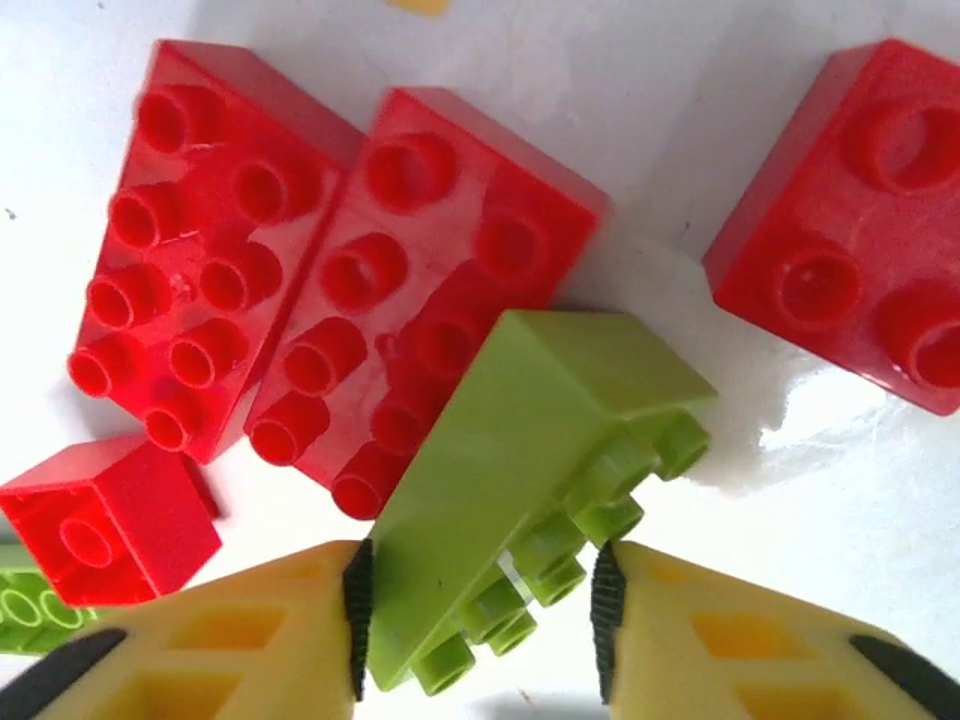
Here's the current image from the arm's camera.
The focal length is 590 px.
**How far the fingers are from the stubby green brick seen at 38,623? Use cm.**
Approx. 14 cm.

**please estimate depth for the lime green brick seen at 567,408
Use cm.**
Approx. 7 cm.

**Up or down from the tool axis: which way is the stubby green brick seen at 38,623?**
Down.

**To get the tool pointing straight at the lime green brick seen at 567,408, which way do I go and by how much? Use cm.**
Right by 1 cm, up by 4 cm.

